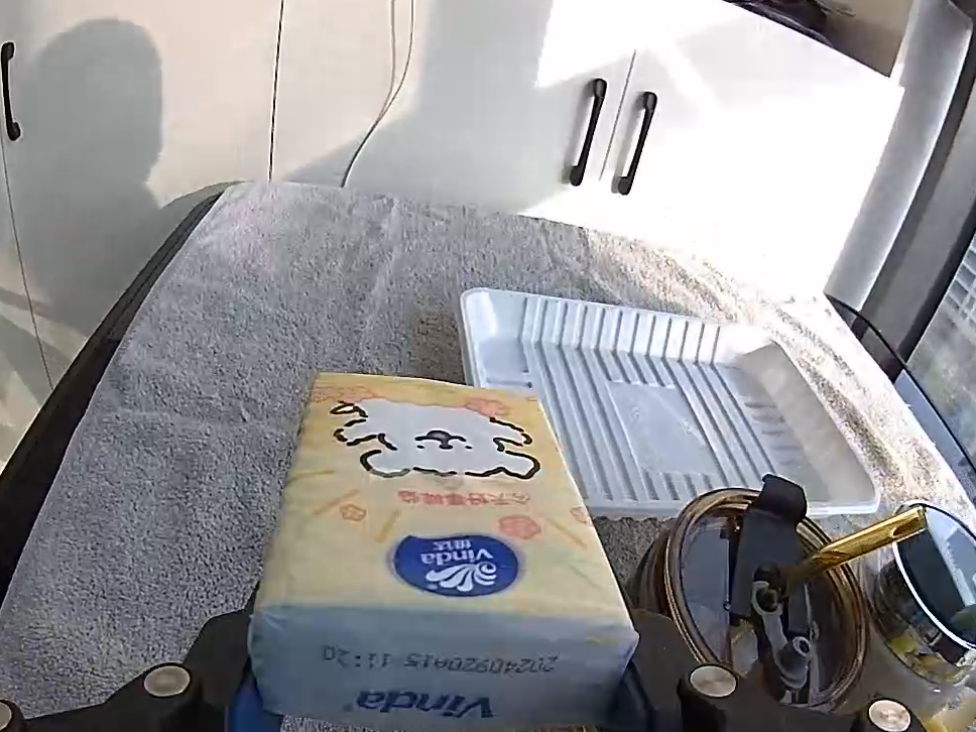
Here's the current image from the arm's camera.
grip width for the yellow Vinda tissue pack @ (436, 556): 5cm
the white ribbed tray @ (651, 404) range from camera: 41cm
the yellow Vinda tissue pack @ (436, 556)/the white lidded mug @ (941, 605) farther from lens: the white lidded mug
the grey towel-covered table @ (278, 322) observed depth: 42cm
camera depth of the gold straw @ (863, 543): 15cm
